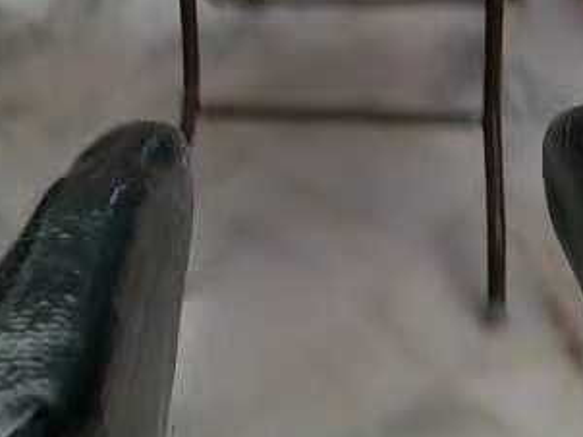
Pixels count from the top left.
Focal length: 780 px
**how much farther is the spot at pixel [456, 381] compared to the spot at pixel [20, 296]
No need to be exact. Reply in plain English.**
It's 0.85 m deeper.

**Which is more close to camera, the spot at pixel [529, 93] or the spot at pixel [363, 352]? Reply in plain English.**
Should be the spot at pixel [363, 352].

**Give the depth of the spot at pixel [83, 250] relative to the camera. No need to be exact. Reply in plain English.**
It's about 0.07 m away.

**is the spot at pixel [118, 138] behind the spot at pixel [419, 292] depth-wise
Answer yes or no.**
no

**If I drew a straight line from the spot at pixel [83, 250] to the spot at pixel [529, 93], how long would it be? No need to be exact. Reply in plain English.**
They're about 1.15 m apart.

